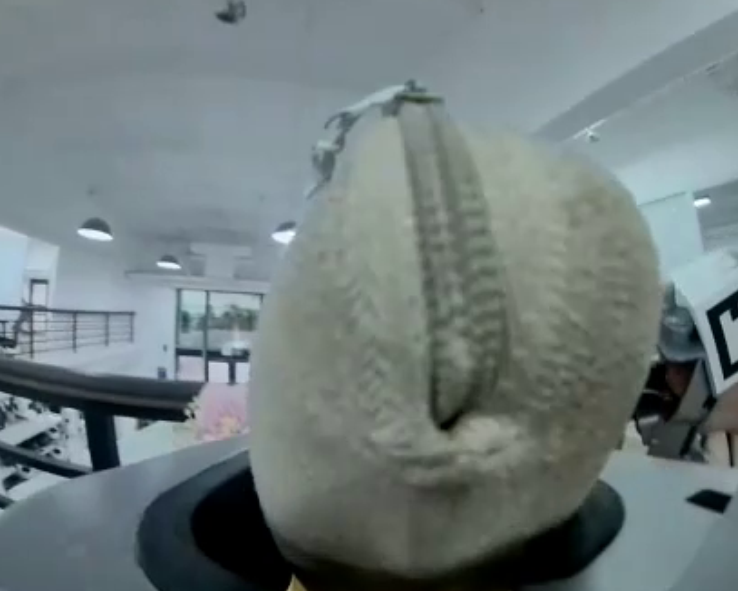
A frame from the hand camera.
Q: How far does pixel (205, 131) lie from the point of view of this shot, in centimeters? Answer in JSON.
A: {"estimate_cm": 282.1}
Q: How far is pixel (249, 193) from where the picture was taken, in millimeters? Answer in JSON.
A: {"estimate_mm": 4257}
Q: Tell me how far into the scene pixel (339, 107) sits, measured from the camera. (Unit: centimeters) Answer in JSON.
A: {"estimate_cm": 268.1}
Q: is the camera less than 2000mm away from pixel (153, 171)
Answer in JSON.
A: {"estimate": false}
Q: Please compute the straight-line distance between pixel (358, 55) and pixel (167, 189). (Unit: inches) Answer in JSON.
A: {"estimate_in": 146.9}
